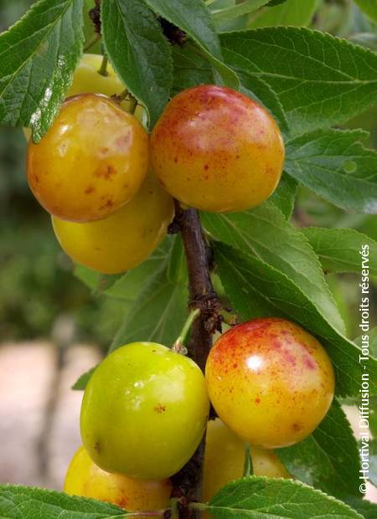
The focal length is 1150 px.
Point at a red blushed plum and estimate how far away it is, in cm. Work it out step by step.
Position in the image: (217, 150)
Edge pixels: (160, 120), (277, 182)
Apparent size = √((277 − 160)² + (182 − 120)²) = 132 px
Actual size ≈ 3.3 cm
Depth = focal length × actual size / apparent size = 1150 × 3.3 / 132 = 28.8 cm
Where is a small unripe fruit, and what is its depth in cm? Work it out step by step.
Position in the image: (144, 411)
Edge pixels: (122, 473), (167, 349)
Apparent size = √((167 − 122)² + (473 − 349)²) = 132 px
Actual size ≈ 3.3 cm
Depth = focal length × actual size / apparent size = 1150 × 3.3 / 132 = 28.8 cm
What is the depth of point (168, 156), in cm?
28.5
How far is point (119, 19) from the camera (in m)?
0.29
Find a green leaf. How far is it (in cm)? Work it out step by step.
Position in the image: (276, 501)
Edge pixels: (212, 498), (361, 516)
Apparent size = √((361 − 212)² + (516 − 498)²) = 150 px
Actual size ≈ 3.7 cm
Depth = focal length × actual size / apparent size = 1150 × 3.7 / 150 = 28.4 cm
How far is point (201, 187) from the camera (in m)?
0.29
